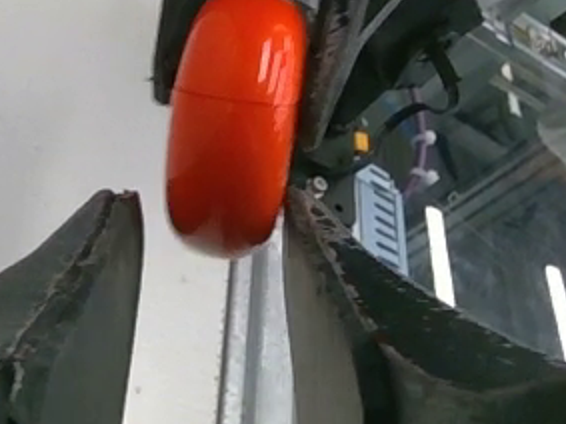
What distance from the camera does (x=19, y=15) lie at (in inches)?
16.60

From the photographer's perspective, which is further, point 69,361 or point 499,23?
point 499,23

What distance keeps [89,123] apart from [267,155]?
30.9 cm

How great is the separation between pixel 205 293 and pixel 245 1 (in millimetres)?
293

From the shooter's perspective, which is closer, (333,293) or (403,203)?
(333,293)

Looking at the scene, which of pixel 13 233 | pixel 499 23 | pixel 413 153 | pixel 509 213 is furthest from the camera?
pixel 499 23

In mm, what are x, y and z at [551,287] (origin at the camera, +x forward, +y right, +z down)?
(619, 199, 54)

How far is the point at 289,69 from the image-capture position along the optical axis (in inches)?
5.09

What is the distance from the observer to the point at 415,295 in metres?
0.098

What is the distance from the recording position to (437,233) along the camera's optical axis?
56.6 cm

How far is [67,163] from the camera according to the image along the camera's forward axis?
39.4cm

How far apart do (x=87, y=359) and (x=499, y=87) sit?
27.57 inches

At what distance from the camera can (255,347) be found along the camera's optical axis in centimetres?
41.5

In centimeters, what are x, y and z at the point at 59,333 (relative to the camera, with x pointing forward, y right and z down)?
(8.5, -2.4, 1.3)

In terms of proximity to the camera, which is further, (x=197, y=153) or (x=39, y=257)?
(x=197, y=153)

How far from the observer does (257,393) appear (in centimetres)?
40.1

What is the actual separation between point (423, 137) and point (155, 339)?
0.993 feet

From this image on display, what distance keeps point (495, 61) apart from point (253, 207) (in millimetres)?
693

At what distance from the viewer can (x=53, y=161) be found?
38.9cm

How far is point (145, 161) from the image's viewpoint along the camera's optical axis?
0.428 metres

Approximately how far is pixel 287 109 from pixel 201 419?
27.0cm

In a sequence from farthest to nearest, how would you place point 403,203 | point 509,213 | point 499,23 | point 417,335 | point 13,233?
1. point 499,23
2. point 509,213
3. point 403,203
4. point 13,233
5. point 417,335

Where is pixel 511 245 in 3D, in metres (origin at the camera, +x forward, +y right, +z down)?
(0.618, 0.171, 0.023)
